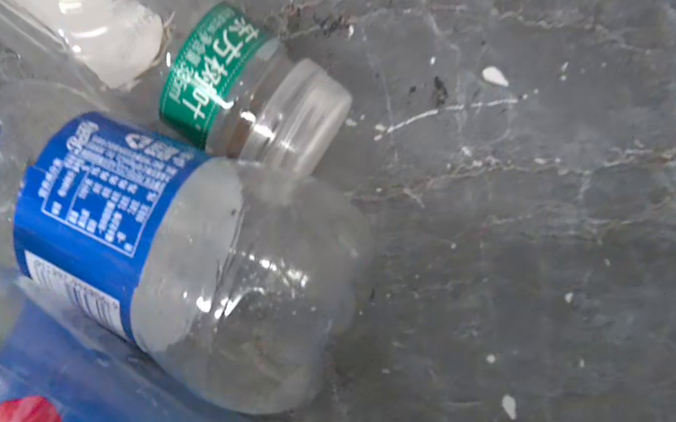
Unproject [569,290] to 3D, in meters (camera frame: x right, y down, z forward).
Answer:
(0.072, 0.026, 0.195)

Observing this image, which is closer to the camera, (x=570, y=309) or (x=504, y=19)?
(x=570, y=309)

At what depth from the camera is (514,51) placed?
0.217m

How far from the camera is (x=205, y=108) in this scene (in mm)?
163

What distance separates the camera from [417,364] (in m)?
0.185

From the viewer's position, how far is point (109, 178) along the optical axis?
0.437 ft

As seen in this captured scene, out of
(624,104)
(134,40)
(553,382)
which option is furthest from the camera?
(624,104)

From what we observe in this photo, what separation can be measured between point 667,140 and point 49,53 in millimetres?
199

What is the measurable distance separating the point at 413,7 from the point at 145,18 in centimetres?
10.3

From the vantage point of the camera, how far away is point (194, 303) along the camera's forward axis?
0.125 m

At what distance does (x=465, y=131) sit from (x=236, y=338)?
118mm

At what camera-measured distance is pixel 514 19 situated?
0.723 ft

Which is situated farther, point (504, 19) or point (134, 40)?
point (504, 19)

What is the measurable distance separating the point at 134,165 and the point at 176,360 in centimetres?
4.9

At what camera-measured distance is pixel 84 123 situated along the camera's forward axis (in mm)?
144

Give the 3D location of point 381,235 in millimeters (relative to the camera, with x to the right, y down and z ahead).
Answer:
(13, 9, 196)

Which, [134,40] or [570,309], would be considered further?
[570,309]

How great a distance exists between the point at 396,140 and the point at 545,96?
0.169 feet

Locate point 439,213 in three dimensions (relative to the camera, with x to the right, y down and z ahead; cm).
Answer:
(3.2, 0.2, 19.9)

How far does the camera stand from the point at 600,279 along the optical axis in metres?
0.197

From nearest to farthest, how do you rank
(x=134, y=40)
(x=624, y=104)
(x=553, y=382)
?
(x=134, y=40) < (x=553, y=382) < (x=624, y=104)

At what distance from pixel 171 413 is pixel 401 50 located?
0.148 meters

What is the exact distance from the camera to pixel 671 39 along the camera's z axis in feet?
0.725
